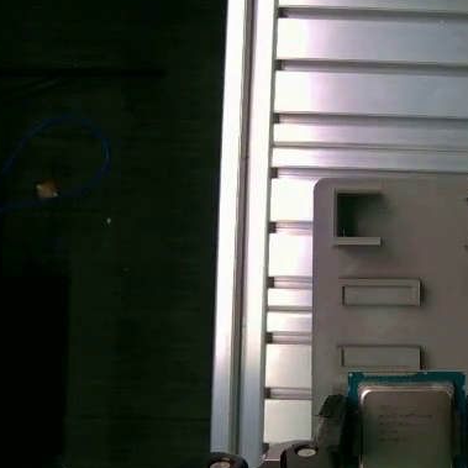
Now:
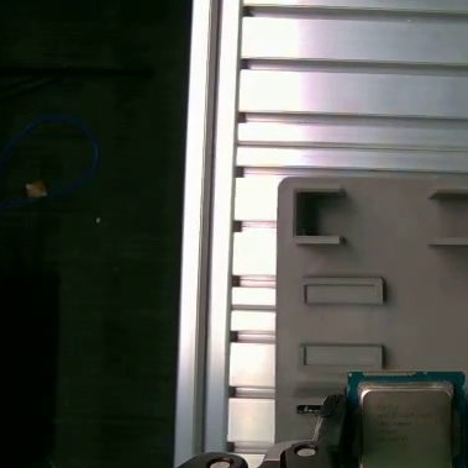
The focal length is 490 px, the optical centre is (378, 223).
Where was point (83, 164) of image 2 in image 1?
[93, 165]
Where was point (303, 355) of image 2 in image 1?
[340, 356]
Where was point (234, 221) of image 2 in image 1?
[269, 222]
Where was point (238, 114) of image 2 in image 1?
[273, 115]
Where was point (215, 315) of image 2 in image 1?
[251, 316]
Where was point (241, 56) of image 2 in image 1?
[276, 57]
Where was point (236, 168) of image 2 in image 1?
[271, 169]
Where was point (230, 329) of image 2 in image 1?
[266, 330]
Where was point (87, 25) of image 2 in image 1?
[97, 25]
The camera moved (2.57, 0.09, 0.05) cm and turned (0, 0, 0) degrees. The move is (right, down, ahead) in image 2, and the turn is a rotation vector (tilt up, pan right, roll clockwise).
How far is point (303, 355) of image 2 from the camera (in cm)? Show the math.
Match in image 1: (340, 356)
Lens distortion: small
With the camera's turn undone = (340, 356) rotated by (0, 0, 0) degrees = (340, 356)
Shift in x = 340 - 303 = 37 px
Pixels from centre = 340 - 378 = -38 px
Depth = (focal length · move right - pixels from centre · move ahead) / shift = (490 · 2.57 - (-38) · 0.05) / 37 = (1259.3 - (-1.9)) / 37 = 1261.2 / 37 = 34.1 cm
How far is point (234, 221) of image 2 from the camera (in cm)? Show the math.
Match in image 1: (269, 222)
Lens distortion: small
With the camera's turn undone = (269, 222) rotated by (0, 0, 0) degrees = (269, 222)
Shift in x = 269 - 234 = 35 px
Pixels from centre = 269 - 378 = -109 px
Depth = (focal length · move right - pixels from centre · move ahead) / shift = (490 · 2.57 - (-109) · 0.05) / 35 = (1259.3 - (-5.45)) / 35 = 1264.75 / 35 = 36.1 cm
